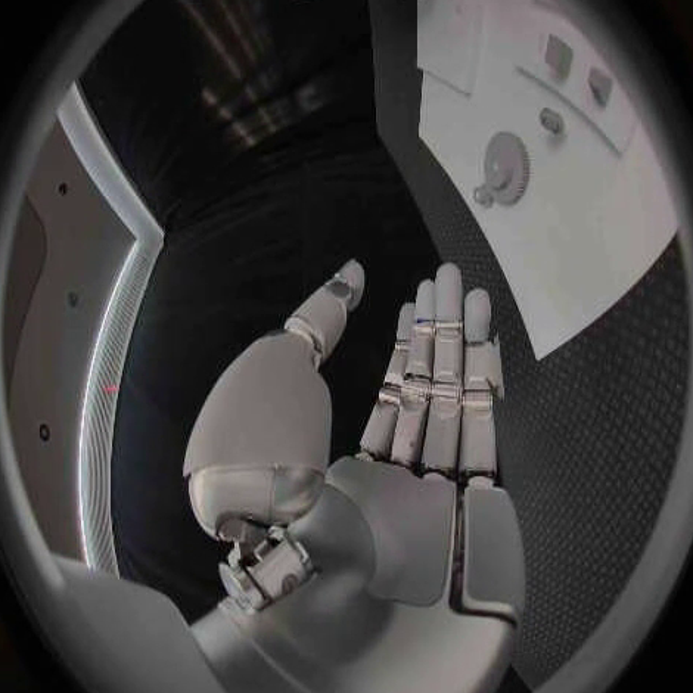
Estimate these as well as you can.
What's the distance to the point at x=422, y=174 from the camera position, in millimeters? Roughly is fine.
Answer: Around 317 mm.
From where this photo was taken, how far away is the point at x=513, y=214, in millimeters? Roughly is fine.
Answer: Around 139 mm.
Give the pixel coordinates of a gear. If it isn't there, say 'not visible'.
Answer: x=506, y=170
